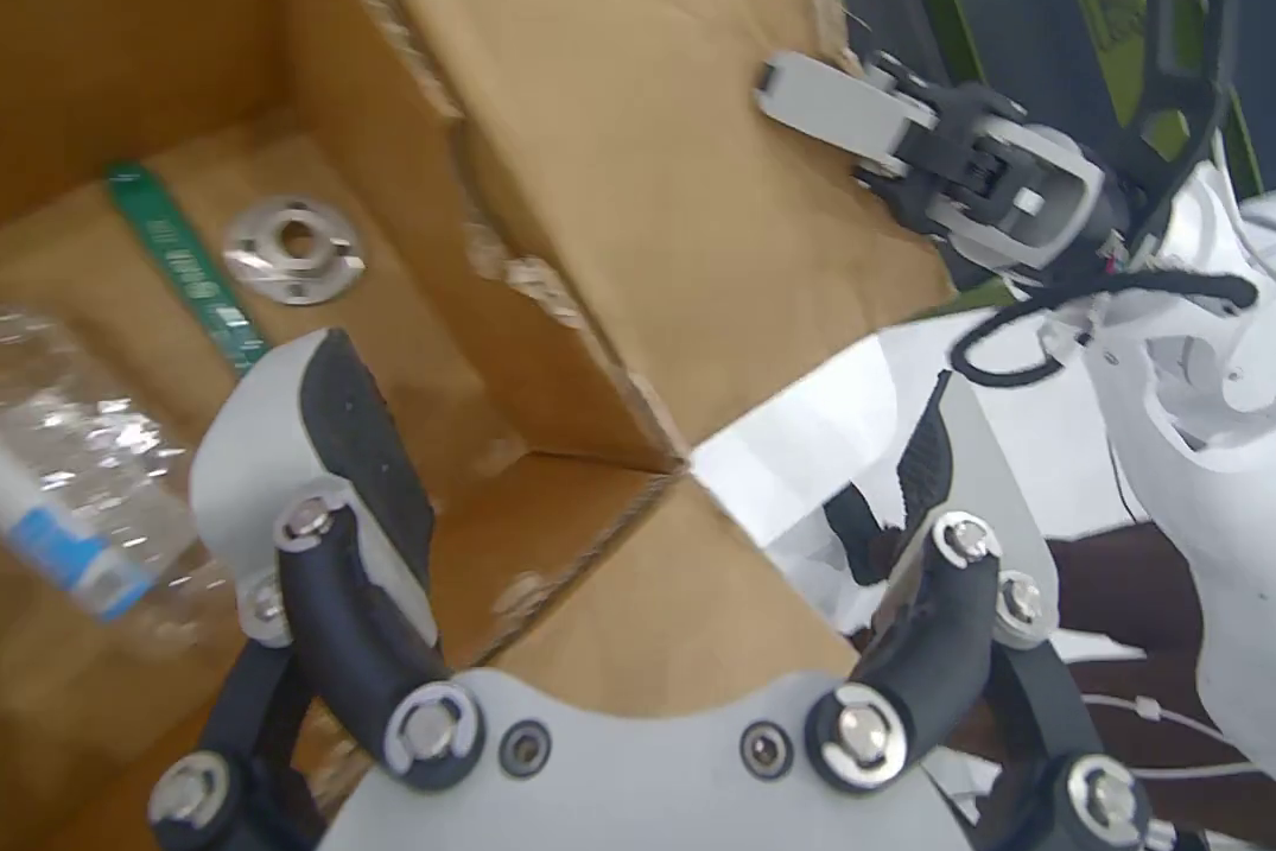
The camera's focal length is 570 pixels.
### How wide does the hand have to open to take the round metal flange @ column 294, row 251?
0.056 m

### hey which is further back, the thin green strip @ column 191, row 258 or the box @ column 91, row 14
The thin green strip

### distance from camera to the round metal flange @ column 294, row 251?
0.282 m

